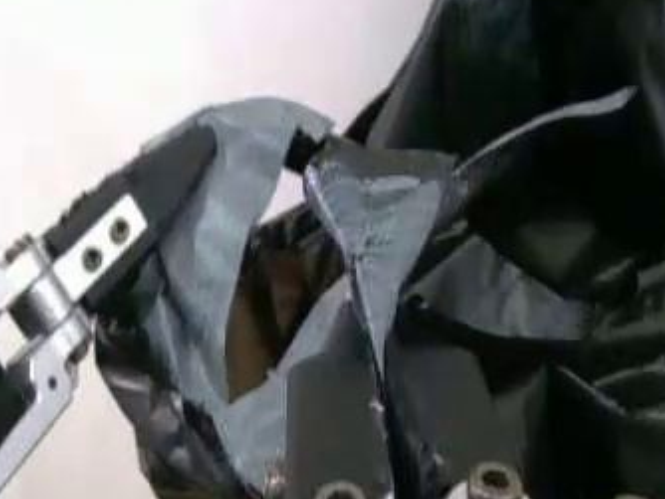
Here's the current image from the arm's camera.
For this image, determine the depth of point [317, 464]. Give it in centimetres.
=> 8.8 centimetres.
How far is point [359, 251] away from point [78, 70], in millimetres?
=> 503 millimetres.
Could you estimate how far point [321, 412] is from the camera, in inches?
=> 3.8 inches.
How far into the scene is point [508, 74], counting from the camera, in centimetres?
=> 38.1 centimetres.
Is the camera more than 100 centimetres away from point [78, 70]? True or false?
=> False.
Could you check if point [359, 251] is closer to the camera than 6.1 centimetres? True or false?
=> False.
